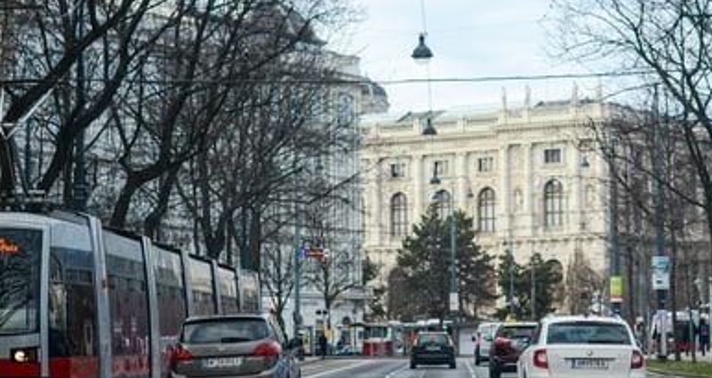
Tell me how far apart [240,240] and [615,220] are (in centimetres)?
1459

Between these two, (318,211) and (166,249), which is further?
(318,211)

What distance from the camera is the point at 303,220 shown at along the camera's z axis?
79316 mm

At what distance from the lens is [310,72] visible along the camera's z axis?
51589mm

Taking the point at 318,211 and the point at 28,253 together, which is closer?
the point at 28,253

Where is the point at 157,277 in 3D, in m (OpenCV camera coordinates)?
(-3.84, 1.71, 36.16)

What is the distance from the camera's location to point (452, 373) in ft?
209

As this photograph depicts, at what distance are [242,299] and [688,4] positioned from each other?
14.8m

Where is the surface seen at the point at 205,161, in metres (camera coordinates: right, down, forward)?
(-4.55, -0.84, 56.47)

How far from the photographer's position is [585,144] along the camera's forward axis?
55615mm

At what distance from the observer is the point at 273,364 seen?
2870cm

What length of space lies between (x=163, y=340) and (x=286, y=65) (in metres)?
18.2

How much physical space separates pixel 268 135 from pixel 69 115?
20.8 metres

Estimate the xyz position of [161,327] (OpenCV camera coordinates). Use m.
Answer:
(-3.76, 2.67, 36.14)

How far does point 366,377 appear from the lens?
57.2 m

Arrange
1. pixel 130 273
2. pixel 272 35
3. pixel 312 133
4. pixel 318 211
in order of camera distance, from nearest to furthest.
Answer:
pixel 130 273 → pixel 272 35 → pixel 312 133 → pixel 318 211

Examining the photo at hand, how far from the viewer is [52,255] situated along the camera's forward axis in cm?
2793

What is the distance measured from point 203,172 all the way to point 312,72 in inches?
211

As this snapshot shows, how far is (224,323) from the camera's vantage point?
2904 cm

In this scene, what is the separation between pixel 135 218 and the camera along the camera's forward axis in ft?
253

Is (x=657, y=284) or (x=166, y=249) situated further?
(x=657, y=284)

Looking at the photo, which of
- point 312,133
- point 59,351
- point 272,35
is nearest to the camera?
point 59,351

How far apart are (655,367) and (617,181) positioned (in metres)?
6.25
